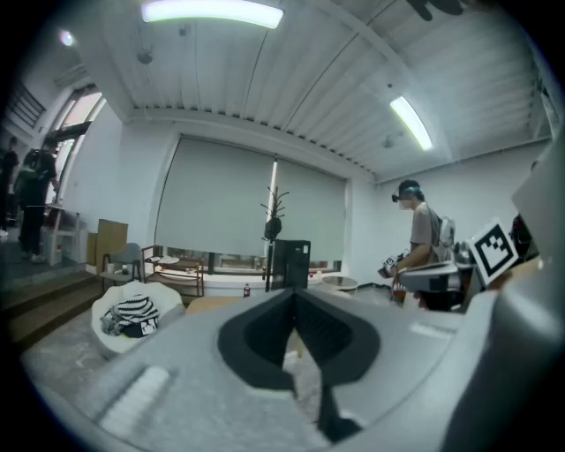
So how much further back is point 301,226 than point 364,112, then?

0.92 m

Which is the far one, point 238,139 or point 220,289?

point 238,139

depth of point 267,278

1.55 m

